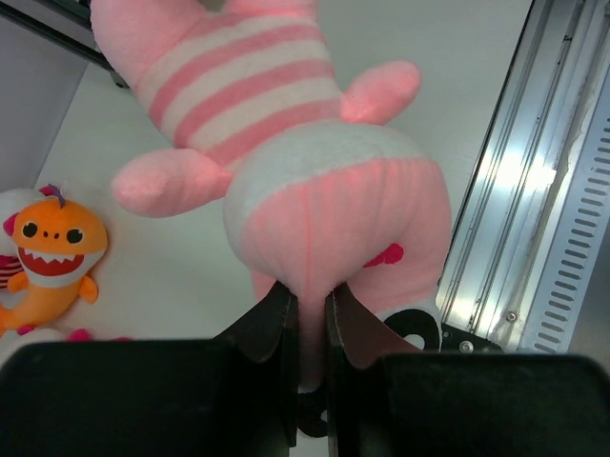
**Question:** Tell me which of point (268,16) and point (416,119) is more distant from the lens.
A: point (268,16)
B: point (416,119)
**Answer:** B: point (416,119)

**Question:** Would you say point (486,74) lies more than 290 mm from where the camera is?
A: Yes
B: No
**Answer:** A: Yes

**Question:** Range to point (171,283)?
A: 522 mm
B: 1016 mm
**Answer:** A: 522 mm

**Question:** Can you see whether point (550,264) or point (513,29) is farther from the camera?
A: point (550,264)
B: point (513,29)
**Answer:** B: point (513,29)

